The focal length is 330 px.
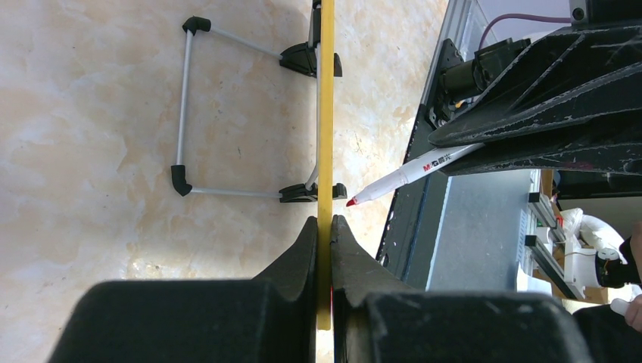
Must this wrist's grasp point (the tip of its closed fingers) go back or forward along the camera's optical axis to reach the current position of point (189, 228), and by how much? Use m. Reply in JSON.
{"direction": "forward", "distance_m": 0.123}

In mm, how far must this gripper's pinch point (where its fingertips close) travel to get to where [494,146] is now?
89

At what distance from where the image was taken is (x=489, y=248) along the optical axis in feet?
2.19

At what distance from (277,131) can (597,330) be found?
113.7cm

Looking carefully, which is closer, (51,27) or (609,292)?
(51,27)

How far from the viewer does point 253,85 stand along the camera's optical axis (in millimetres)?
327

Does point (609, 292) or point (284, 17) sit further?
point (609, 292)

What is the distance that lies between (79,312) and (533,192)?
1025 mm

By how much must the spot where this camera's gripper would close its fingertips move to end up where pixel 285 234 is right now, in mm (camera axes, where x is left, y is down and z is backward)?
(42, 36, -188)

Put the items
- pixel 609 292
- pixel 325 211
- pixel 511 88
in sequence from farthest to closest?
pixel 609 292 → pixel 511 88 → pixel 325 211

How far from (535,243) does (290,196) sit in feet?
2.44

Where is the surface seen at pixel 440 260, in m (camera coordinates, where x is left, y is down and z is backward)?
(-0.188, 0.129, -0.534)

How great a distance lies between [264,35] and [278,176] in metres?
0.15

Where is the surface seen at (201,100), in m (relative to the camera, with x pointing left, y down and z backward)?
(0.110, -0.072, -0.289)

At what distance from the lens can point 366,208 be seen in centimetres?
42.7

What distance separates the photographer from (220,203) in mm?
293

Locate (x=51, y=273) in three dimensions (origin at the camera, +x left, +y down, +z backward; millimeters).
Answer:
(179, 60, -210)

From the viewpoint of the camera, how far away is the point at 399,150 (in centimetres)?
48.9

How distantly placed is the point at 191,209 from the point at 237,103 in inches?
4.31

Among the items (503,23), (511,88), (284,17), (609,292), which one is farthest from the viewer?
(609,292)

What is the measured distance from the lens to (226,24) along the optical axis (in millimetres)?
313

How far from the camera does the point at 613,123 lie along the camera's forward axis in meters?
0.13

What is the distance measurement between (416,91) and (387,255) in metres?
0.28

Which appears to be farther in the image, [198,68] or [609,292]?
[609,292]

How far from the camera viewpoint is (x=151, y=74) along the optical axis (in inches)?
10.32

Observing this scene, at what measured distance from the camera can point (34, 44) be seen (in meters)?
0.21

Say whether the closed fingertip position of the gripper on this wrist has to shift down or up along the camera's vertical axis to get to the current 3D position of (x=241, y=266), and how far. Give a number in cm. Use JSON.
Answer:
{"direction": "down", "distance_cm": 5.9}
